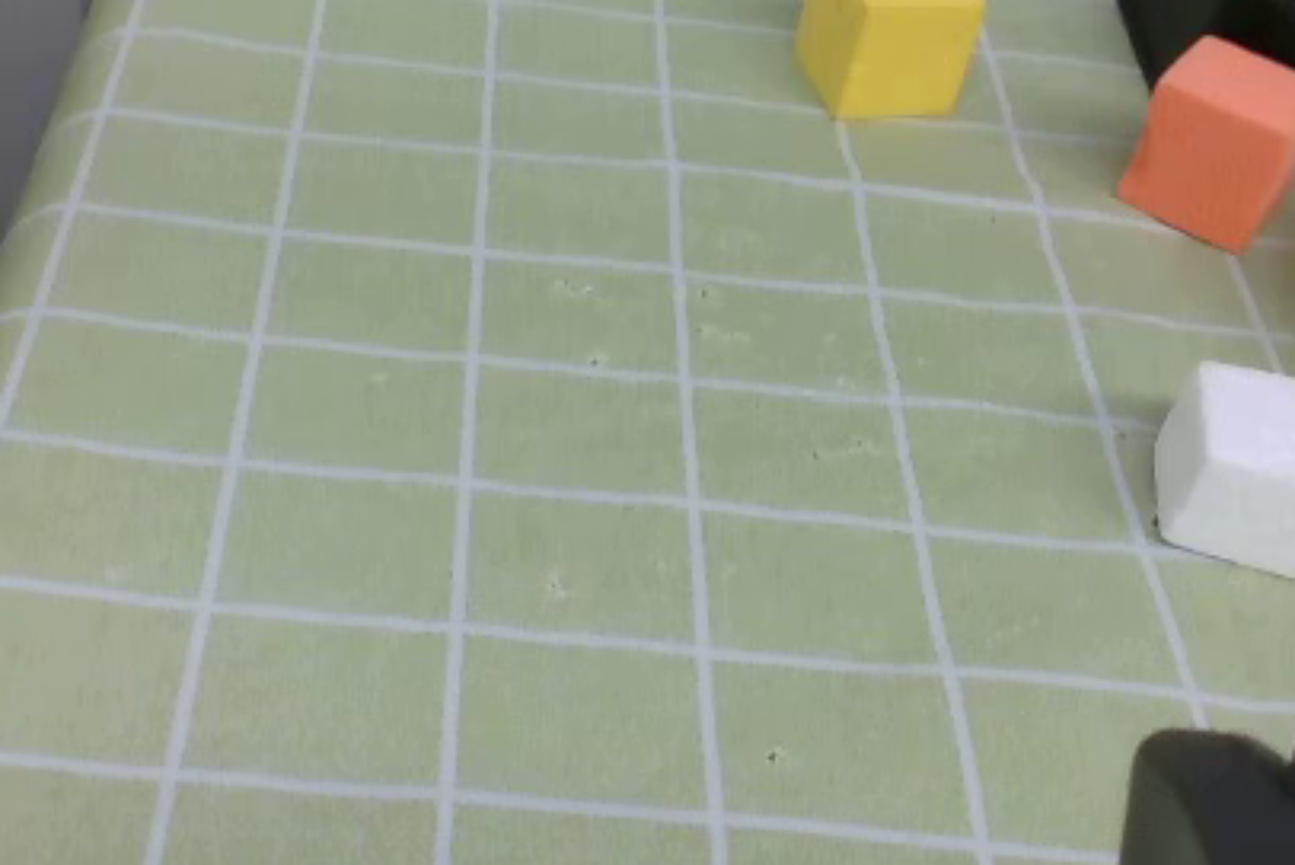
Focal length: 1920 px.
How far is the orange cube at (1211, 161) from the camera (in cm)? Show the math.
Physical size ≈ 4.8 cm
Edges: (1182, 227), (1258, 58)
Size in pixels = √((1258 - 1182)² + (227 - 58)²) = 185 px
Distance = focal length · physical size / size in pixels = 1920 · 4.8 / 185 = 49.8 cm
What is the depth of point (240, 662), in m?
0.371
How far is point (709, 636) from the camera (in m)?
0.390
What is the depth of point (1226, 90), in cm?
50.8
